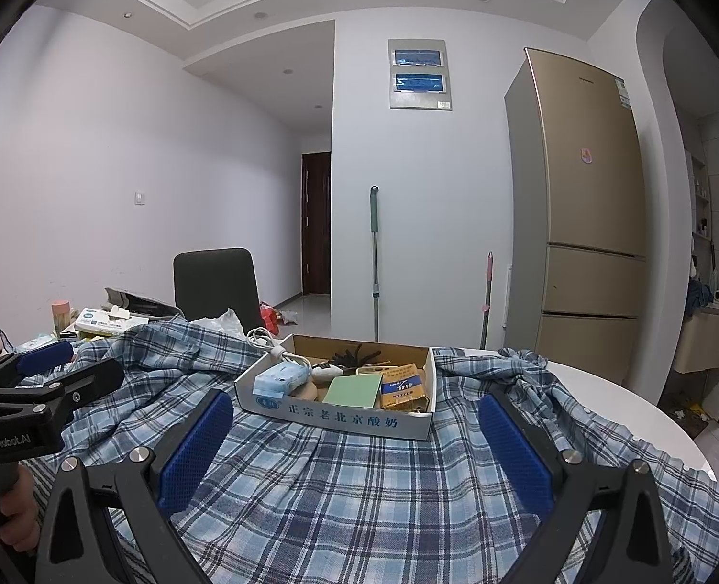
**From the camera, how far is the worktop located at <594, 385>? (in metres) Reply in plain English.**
The worktop located at <594, 385> has a depth from the camera of 0.373 metres.

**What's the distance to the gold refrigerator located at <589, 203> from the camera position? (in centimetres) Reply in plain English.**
Relative to the camera, the gold refrigerator located at <589, 203> sits at a depth of 80.0 centimetres.

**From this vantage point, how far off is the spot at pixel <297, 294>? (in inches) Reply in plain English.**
The distance from the camera to the spot at pixel <297, 294> is 170.6 inches.

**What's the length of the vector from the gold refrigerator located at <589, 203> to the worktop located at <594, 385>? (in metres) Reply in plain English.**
The direct distance between the gold refrigerator located at <589, 203> and the worktop located at <594, 385> works out to 0.781 metres.

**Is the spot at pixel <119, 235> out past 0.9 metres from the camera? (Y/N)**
Y

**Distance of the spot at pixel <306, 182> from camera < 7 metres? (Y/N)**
Y

